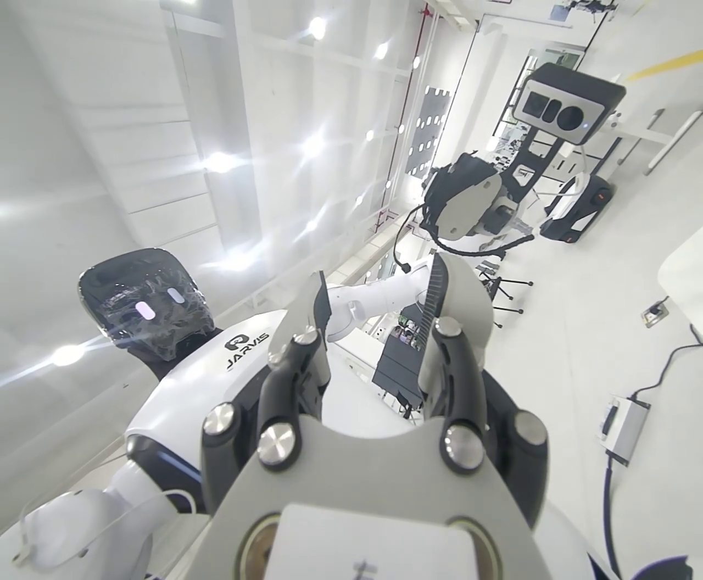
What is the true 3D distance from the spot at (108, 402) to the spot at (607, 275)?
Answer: around 7.22 meters
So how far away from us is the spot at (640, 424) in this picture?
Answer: around 1.06 meters
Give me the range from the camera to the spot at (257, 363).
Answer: around 0.36 meters
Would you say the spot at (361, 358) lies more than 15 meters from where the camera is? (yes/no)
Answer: no
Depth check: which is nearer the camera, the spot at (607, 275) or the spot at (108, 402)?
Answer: the spot at (607, 275)
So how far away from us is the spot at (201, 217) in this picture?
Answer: around 4.33 meters
